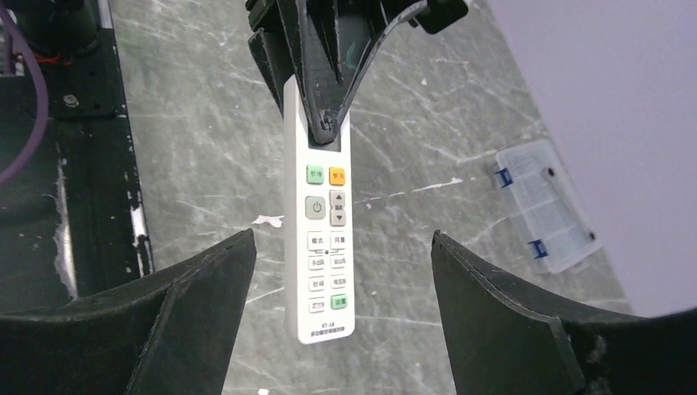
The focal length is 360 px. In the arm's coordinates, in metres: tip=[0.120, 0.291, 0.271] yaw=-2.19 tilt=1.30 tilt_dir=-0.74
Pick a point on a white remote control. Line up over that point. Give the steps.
White remote control: pixel (318, 221)
Going straight down, the gripper lands at: (309, 263)
Offset right in the image ≈ 0.003 m
Offset up in the image ≈ 0.022 m
Image right, in the arm's axes = (cos(yaw), sin(yaw)) = (cos(-2.19), sin(-2.19)) = (-0.580, -0.814)
Image up, in the arm's axes = (-sin(yaw), cos(yaw)) = (0.814, -0.580)
Move = offset right * image right + offset up * image up = 0.003 * (-0.580, -0.814) + 0.022 * (0.814, -0.580) = (0.016, -0.015) m
New position = tip + move = (0.120, 0.291) + (0.016, -0.015) = (0.136, 0.276) m
Distance to move = sqrt(0.016^2 + (-0.015)^2) = 0.022 m
Lined up to begin with (within 0.02 m)? 0.022 >= 0.02, so no
